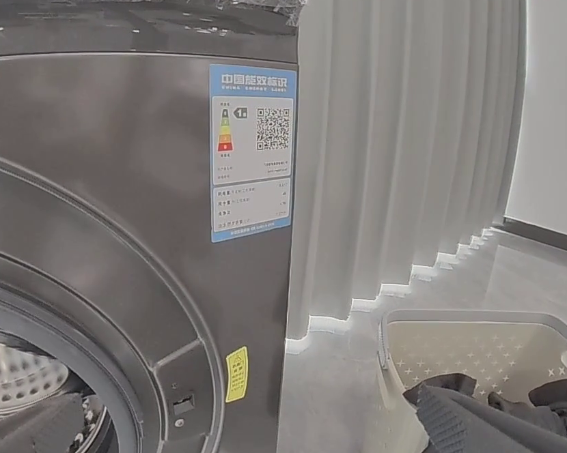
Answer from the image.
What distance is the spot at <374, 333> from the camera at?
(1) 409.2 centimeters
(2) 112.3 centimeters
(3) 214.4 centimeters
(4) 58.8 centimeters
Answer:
2
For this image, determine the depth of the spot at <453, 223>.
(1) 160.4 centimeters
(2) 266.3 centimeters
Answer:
1
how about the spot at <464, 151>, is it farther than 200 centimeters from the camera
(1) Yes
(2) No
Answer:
2
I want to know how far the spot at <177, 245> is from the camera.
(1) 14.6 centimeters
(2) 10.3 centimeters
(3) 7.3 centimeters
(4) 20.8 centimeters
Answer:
4
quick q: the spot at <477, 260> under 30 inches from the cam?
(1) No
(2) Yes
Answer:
1
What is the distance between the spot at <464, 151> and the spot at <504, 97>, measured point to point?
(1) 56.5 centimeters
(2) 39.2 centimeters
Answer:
1
